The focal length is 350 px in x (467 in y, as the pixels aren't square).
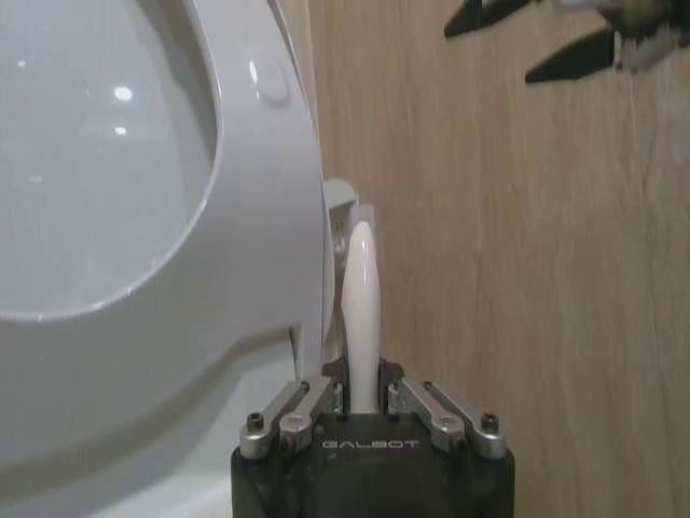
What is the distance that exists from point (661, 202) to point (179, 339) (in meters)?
0.47

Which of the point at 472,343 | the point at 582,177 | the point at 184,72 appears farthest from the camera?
the point at 472,343

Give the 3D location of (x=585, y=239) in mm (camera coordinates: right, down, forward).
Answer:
(295, -23, 421)

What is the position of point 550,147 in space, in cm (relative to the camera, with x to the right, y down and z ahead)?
(26.7, -11.4, 44.7)

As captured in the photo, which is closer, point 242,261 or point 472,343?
point 242,261

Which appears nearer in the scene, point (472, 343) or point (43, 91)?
point (43, 91)

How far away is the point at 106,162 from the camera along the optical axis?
10.97 inches

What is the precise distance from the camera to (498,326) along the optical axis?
0.51 m

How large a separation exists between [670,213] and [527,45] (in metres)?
0.23

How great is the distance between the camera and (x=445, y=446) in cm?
11.6

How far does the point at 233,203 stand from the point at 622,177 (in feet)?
1.39

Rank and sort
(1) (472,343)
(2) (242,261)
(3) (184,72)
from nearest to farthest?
(2) (242,261), (3) (184,72), (1) (472,343)

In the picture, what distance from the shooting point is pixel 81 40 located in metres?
0.28

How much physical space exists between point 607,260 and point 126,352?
0.48m

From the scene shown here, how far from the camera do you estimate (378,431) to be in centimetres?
12.6

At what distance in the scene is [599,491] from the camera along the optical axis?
0.42 metres

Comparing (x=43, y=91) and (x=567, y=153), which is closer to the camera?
(x=43, y=91)

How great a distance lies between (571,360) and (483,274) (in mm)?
145

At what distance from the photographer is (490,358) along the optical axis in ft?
1.73

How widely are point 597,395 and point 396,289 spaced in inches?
13.16

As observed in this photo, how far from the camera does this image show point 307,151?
0.967 ft

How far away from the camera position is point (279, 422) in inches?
4.93

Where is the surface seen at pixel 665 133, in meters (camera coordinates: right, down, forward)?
(0.338, -0.103, 0.360)
